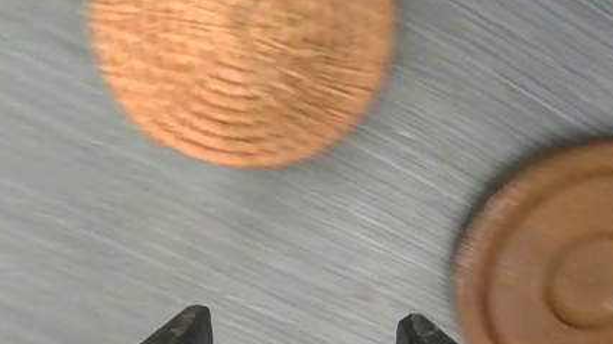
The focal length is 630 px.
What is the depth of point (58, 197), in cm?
23.2
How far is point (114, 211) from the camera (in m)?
0.234
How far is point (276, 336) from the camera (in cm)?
25.4
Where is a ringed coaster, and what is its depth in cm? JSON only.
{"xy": [243, 5], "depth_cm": 20.2}
